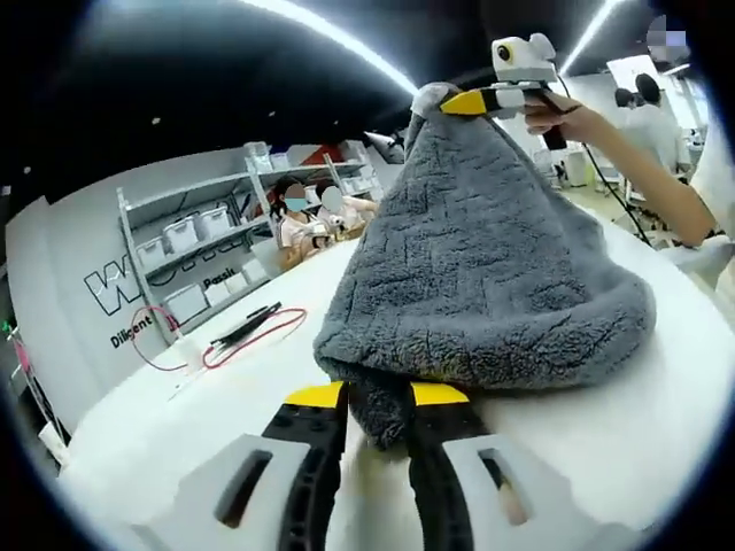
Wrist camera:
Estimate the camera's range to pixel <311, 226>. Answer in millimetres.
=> 1511 mm
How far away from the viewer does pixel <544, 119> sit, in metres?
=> 0.191 m
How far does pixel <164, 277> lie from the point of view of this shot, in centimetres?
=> 177.5 cm
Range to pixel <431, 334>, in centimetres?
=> 10.4 cm
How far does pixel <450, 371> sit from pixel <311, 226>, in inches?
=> 59.9 in
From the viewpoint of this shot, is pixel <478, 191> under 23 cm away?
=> yes
